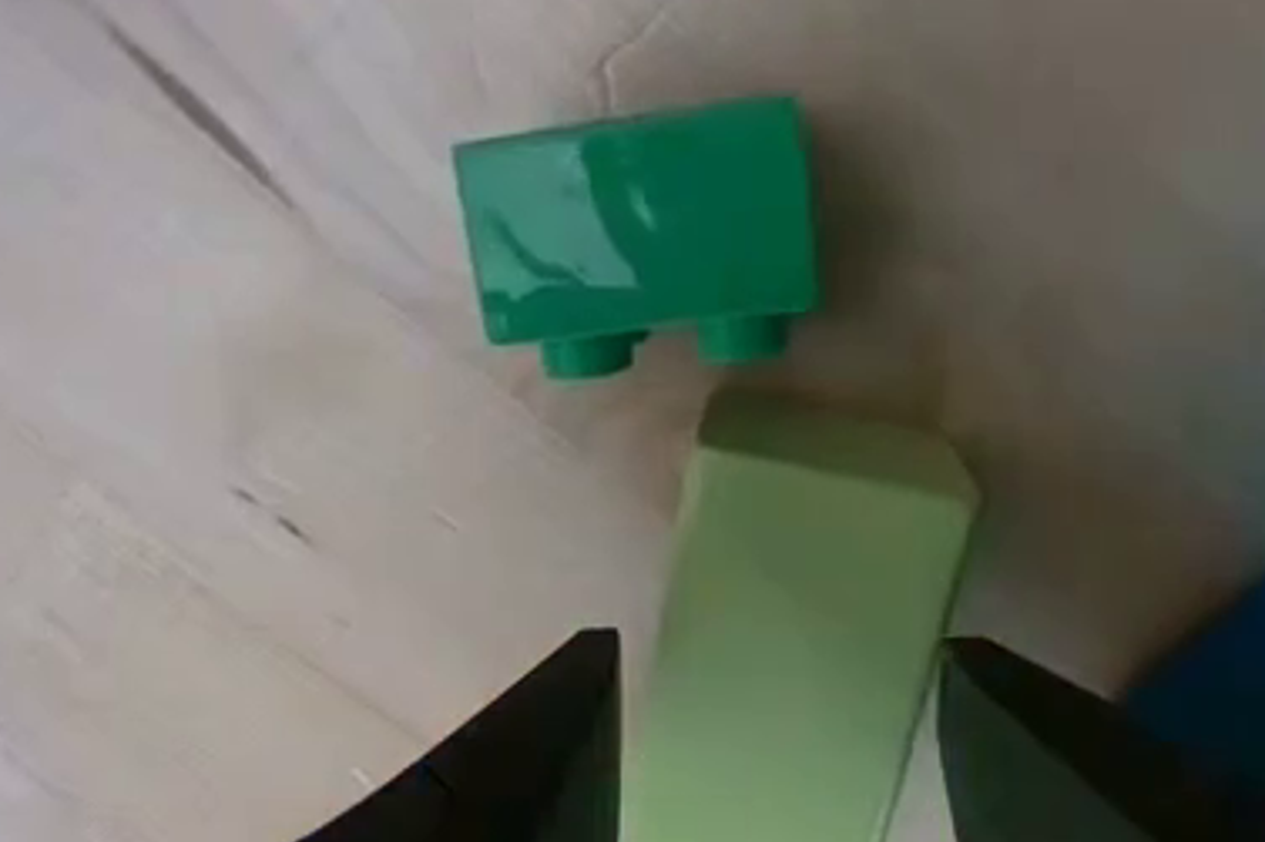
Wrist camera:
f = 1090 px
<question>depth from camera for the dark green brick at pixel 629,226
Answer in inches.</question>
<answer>4.0 inches.</answer>
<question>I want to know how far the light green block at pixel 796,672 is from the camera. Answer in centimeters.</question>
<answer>11.5 centimeters.</answer>
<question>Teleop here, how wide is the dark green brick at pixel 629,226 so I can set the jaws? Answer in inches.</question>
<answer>0.8 inches.</answer>
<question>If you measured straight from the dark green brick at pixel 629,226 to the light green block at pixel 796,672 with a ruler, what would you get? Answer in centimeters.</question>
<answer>4.9 centimeters.</answer>
